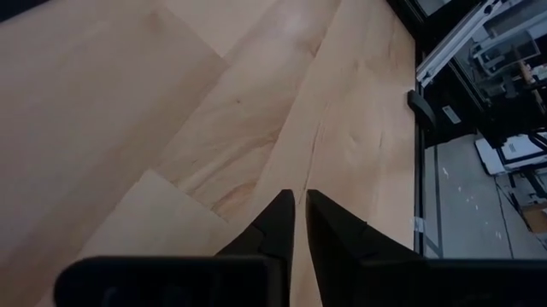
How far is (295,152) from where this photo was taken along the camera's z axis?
17.4 cm

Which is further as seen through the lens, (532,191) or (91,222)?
(532,191)

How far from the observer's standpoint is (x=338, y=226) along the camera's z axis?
7.3cm

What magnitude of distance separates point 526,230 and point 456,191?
1.997 metres

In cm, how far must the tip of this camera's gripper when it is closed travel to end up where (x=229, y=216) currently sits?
3.9

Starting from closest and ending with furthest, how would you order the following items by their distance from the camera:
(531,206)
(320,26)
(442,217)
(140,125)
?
(140,125) < (320,26) < (442,217) < (531,206)

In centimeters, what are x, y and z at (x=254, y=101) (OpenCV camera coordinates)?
(-1.3, -3.3, 16.7)

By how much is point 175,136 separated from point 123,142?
0.073ft

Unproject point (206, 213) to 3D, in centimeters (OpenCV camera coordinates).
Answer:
(-3.1, 2.5, 12.3)

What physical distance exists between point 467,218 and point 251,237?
3.232 m

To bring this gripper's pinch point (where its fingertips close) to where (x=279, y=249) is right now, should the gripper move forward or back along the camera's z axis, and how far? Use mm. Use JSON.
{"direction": "back", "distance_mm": 49}

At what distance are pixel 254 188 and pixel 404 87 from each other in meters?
0.284

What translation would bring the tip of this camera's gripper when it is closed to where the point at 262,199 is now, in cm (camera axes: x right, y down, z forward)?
(-1.7, 0.3, 3.6)

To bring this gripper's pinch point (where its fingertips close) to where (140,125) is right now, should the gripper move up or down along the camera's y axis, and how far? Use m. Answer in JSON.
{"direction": "up", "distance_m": 0.032}

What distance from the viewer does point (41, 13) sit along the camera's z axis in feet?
0.354

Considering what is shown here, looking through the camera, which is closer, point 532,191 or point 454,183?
point 454,183

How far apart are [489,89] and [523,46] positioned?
0.624 m

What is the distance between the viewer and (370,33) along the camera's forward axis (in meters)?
0.335

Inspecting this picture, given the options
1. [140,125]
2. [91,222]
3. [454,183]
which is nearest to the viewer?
[91,222]

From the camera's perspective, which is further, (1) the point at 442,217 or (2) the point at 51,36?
(1) the point at 442,217

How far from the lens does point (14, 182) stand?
8.6cm

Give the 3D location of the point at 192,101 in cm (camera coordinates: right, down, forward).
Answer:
(-4.2, -2.7, 13.9)

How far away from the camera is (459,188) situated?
9.159ft

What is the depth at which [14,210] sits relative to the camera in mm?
84

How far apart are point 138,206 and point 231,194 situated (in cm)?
4.2

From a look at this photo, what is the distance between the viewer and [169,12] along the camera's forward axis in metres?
0.149

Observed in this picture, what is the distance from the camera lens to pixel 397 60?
1.186 ft
